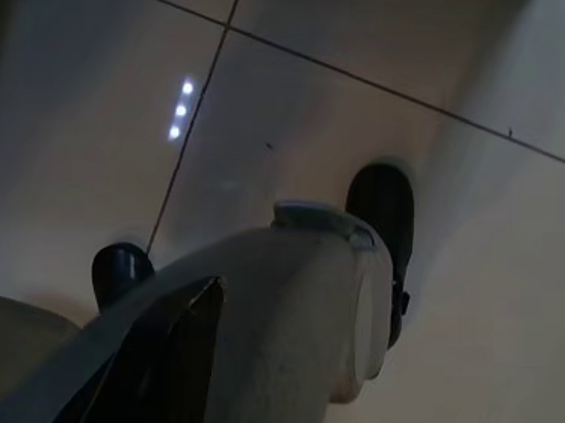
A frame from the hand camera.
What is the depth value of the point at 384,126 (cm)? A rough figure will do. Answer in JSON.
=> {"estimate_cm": 62}
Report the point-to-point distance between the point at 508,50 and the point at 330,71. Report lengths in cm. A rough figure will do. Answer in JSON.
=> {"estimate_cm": 18}
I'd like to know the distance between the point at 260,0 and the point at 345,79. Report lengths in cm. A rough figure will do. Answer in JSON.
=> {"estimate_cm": 12}
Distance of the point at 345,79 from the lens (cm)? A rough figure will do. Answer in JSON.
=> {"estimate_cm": 62}
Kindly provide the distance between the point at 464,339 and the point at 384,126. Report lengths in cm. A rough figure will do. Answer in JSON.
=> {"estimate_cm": 24}
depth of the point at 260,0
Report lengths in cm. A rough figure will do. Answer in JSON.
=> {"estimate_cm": 63}
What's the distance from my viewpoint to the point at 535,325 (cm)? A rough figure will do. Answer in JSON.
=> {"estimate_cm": 62}
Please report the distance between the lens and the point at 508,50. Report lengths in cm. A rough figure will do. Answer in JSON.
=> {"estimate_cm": 58}
